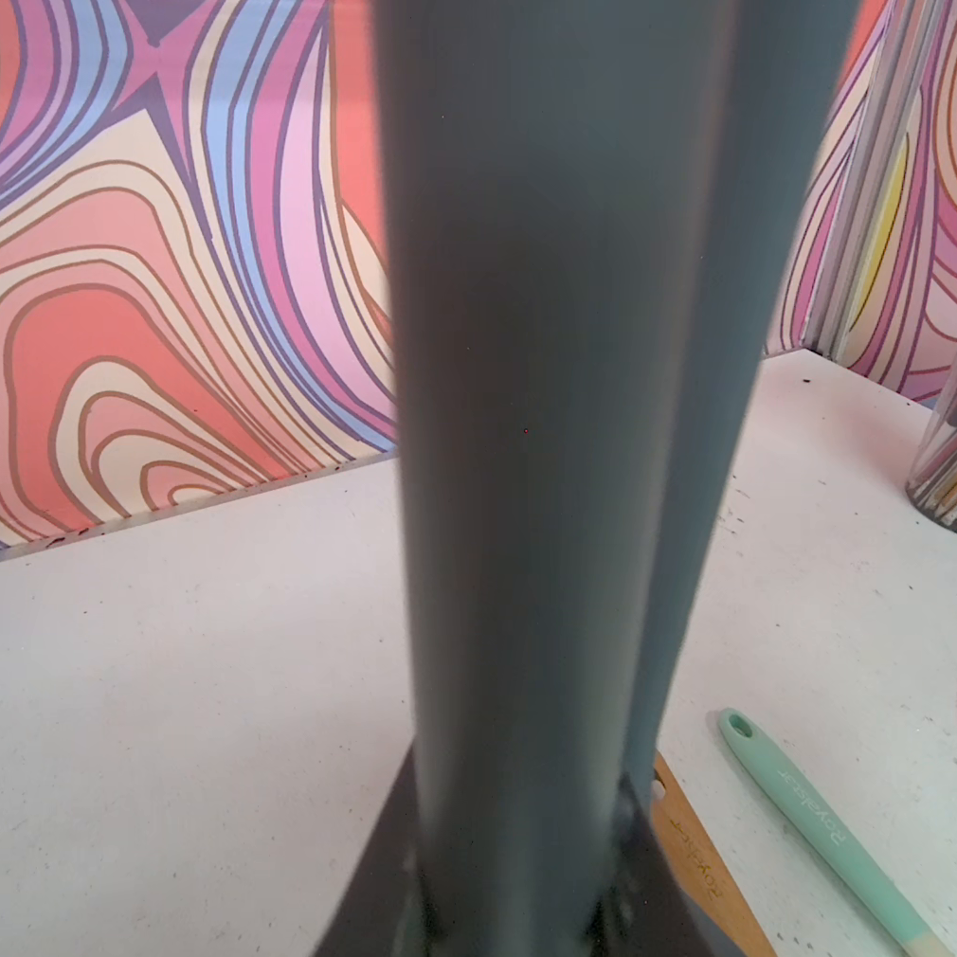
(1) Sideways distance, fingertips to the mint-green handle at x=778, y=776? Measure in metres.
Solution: Approximately 0.135 meters right.
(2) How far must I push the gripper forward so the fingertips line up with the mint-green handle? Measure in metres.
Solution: Roughly 0.137 meters.
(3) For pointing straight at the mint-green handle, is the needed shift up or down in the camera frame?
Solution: Shift down, then it points at the mint-green handle.
